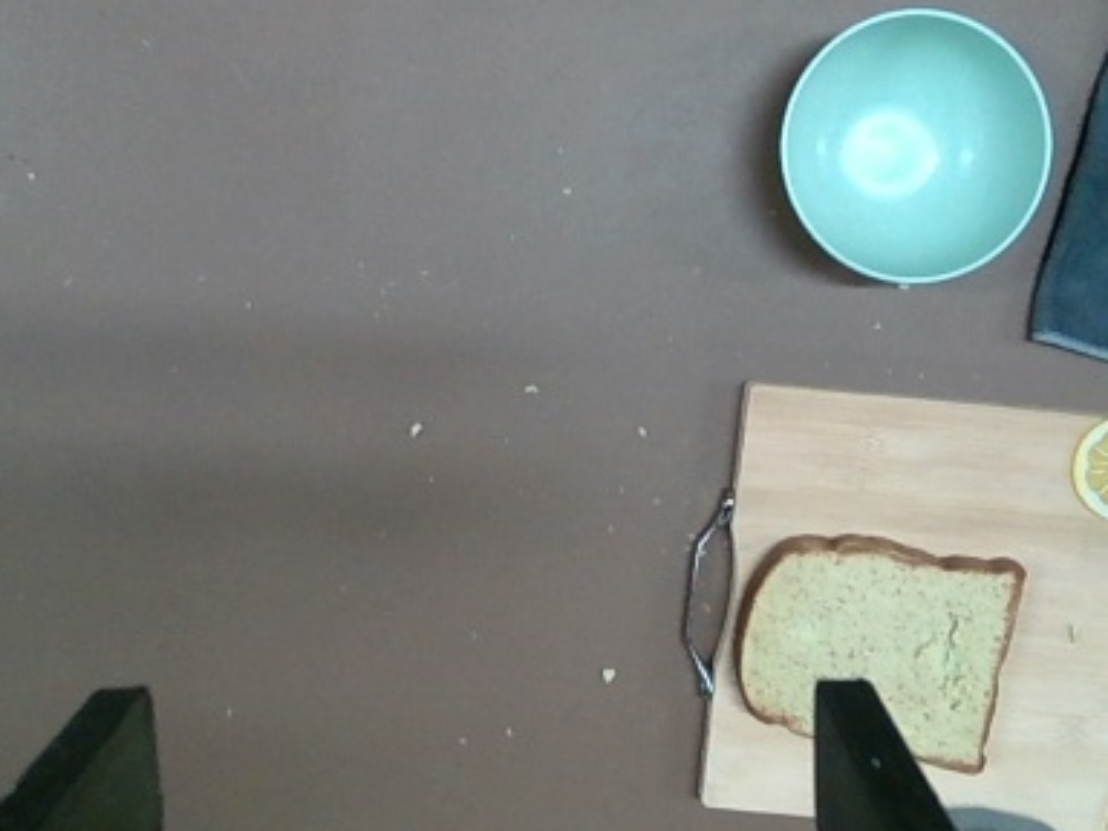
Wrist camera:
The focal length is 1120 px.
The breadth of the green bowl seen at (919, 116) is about 5.1 inches.
